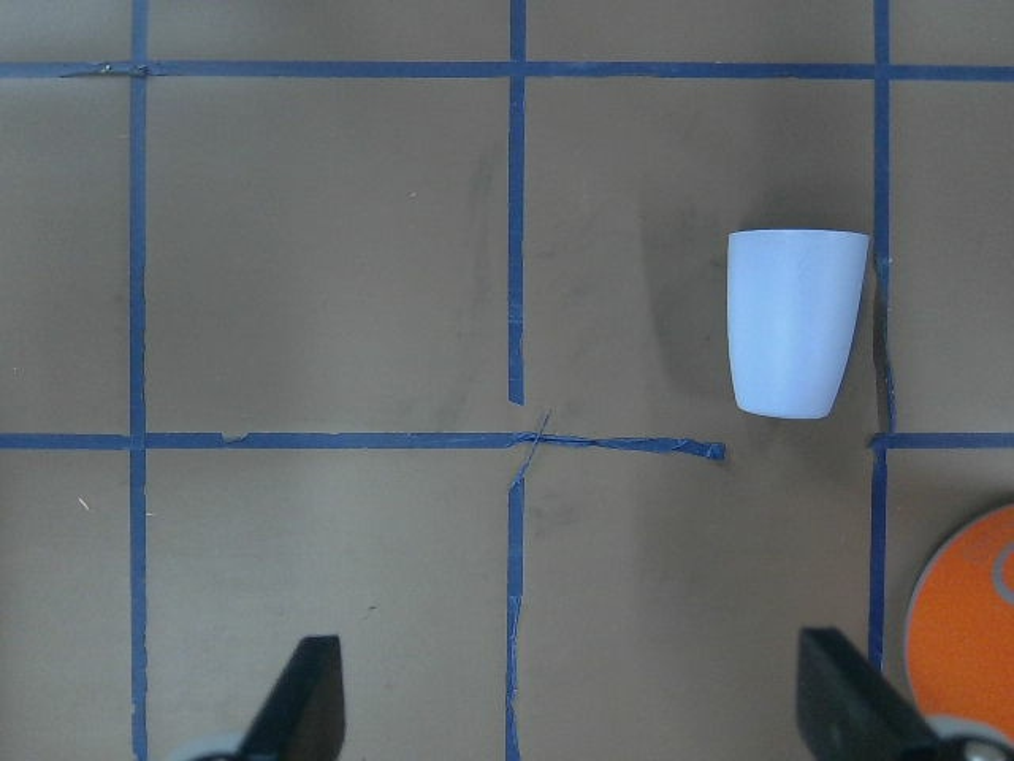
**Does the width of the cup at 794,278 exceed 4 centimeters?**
yes

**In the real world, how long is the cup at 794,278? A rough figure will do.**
11 centimeters

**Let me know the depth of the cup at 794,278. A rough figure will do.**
41 centimeters

